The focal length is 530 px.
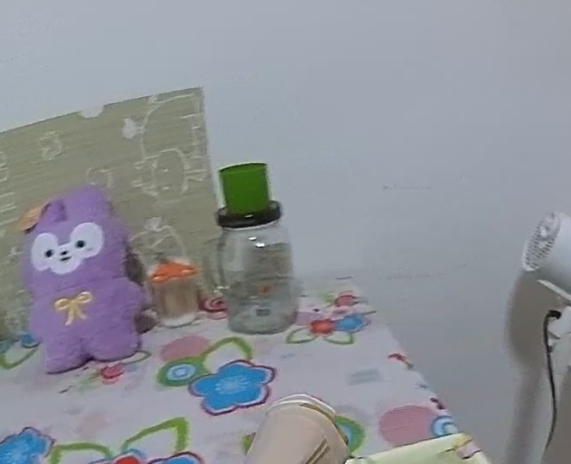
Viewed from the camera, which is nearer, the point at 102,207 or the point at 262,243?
the point at 262,243

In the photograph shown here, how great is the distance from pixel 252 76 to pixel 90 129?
0.211 m

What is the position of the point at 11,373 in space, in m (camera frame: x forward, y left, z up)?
(0.568, 0.335, -0.157)

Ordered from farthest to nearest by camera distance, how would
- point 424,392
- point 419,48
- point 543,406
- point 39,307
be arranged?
point 543,406 > point 419,48 > point 39,307 > point 424,392

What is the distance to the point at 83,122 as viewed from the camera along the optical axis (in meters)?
0.634

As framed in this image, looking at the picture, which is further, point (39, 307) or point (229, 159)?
point (229, 159)

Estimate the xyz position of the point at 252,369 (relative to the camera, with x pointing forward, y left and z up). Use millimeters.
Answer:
(517, 33, -137)

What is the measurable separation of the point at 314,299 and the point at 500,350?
14.83 inches

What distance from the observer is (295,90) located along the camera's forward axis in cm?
67.1

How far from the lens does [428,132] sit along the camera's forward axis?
0.711m

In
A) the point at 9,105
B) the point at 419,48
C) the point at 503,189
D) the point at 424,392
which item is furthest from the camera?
the point at 503,189

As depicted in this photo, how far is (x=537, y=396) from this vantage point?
87.0 centimetres

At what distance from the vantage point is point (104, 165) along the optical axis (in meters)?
0.653

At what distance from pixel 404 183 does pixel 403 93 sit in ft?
0.415

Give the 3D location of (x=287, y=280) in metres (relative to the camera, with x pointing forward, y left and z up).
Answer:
(0.589, -0.002, -0.054)

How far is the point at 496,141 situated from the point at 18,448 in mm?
719

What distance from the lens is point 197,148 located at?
26.35 inches

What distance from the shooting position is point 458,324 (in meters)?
0.797

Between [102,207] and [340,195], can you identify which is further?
[340,195]

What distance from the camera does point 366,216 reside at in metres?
0.728

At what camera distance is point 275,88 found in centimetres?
66.6

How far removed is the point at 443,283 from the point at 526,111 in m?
0.296

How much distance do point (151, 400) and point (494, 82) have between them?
0.618m
